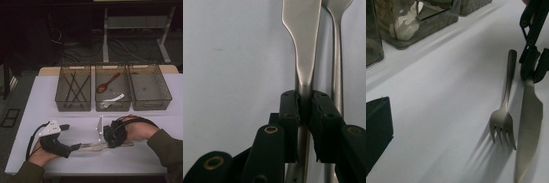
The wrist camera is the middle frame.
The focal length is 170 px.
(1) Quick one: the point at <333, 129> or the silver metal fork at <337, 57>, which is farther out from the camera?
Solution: The silver metal fork at <337, 57>
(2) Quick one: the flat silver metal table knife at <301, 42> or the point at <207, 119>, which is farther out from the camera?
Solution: The point at <207, 119>
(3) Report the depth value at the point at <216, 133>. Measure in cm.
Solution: 12.3 centimetres
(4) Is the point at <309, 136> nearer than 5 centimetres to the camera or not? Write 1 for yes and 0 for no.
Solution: 0
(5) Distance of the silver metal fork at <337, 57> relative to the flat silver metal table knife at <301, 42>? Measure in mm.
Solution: 31 millimetres
